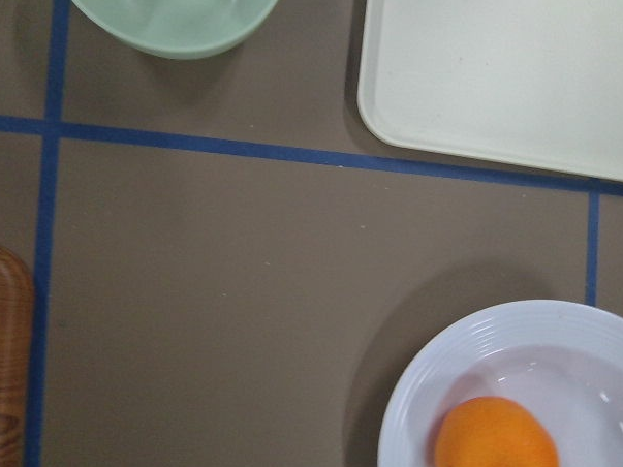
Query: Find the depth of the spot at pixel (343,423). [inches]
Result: It's 13.4 inches away.
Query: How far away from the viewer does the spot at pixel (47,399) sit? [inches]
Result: 12.1 inches from the camera.
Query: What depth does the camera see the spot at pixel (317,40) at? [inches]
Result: Somewhere near 13.5 inches.
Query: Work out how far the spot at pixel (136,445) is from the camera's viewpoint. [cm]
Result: Its depth is about 31.8 centimetres.
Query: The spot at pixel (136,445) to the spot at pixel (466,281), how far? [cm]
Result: roughly 25.8 centimetres
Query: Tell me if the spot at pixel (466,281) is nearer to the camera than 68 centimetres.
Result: yes
